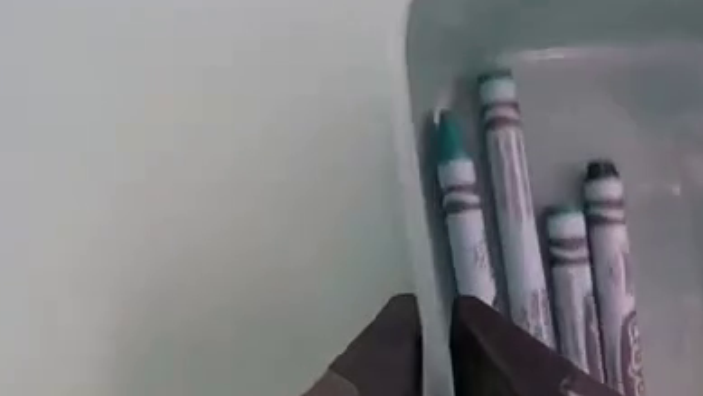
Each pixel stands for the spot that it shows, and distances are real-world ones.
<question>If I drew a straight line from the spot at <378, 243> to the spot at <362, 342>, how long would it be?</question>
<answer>2.5 inches</answer>
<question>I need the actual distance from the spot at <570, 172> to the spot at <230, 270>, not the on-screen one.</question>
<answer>3.4 inches</answer>
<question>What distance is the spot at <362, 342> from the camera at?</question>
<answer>3.3 inches</answer>
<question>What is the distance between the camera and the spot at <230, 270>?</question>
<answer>5.7 inches</answer>
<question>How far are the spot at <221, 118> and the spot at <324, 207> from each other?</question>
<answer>1.3 inches</answer>
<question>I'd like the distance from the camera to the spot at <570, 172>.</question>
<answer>5.5 inches</answer>
